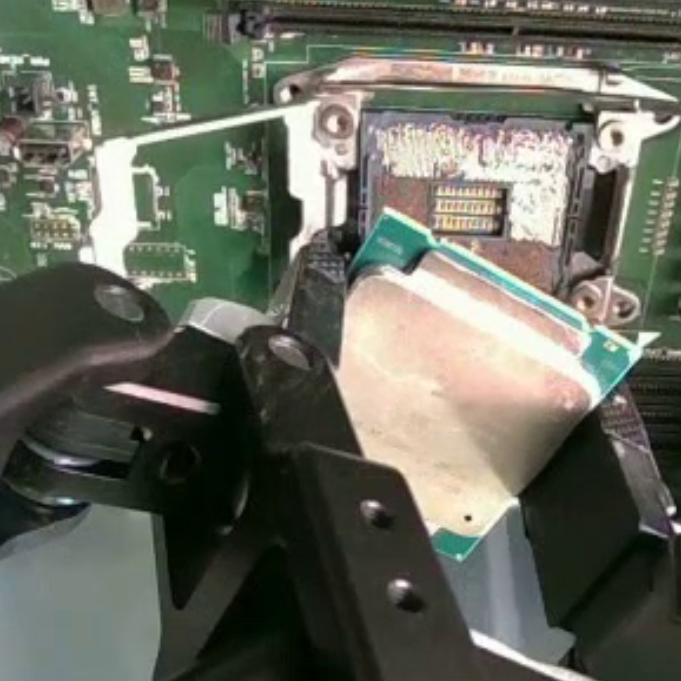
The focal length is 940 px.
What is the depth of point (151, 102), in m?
0.237
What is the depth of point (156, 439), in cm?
11.3
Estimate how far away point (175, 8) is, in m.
0.224
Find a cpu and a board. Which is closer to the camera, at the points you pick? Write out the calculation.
Cpu: at (477, 378), depth ≈ 13.8 cm
Board: at (43, 93), depth ≈ 23.4 cm
Depths: 13.8 < 23.4
Answer: cpu
